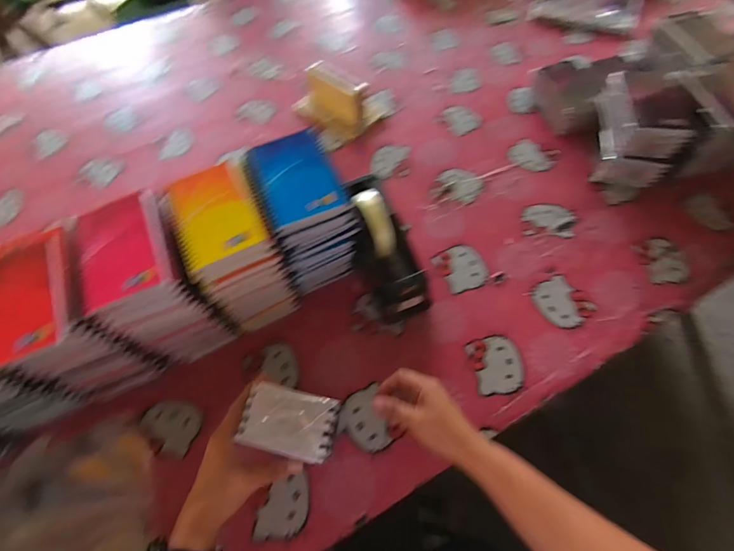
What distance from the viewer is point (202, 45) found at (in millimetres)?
926

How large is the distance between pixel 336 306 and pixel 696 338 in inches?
55.49

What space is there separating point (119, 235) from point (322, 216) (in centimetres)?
22.4

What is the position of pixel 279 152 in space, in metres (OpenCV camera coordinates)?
(-0.108, -0.150, 0.456)

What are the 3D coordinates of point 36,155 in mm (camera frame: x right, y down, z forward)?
(-648, -236, 730)

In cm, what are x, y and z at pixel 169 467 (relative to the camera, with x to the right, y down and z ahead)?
(-25.0, 24.3, 47.1)

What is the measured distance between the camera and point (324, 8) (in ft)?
3.261

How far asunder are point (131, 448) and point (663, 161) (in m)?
0.921

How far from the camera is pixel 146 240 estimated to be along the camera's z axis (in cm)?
40.6

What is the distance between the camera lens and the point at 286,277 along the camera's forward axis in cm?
49.1

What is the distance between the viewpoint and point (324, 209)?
0.425m

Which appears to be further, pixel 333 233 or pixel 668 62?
pixel 668 62

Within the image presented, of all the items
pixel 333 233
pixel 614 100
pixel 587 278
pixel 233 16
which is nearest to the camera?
pixel 333 233

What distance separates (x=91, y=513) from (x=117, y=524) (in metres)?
0.035

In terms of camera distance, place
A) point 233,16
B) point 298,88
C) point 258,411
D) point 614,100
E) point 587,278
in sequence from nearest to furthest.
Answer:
point 258,411 → point 587,278 → point 614,100 → point 298,88 → point 233,16

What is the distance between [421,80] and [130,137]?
0.612 metres

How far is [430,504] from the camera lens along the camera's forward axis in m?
1.075

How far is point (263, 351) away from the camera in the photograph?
0.529m

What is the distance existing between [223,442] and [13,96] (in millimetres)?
1001

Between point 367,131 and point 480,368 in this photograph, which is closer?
point 480,368

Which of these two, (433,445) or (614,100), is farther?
(614,100)

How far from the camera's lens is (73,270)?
0.391m

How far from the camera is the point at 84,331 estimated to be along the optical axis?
0.384 metres
